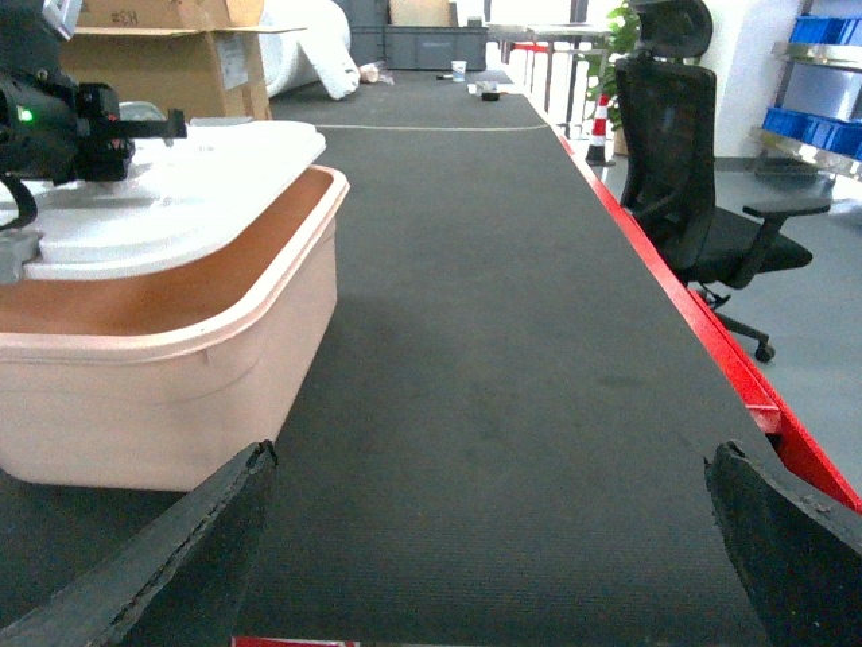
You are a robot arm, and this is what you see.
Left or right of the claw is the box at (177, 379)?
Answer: left
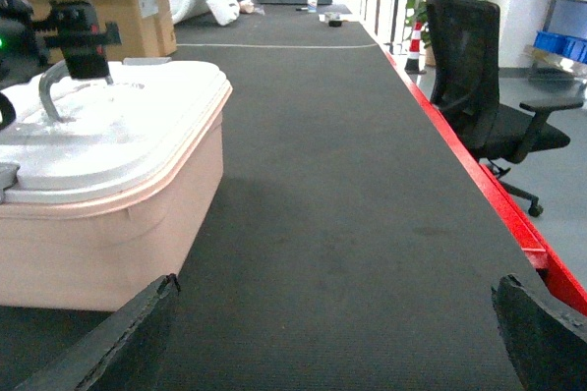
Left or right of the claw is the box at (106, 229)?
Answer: left
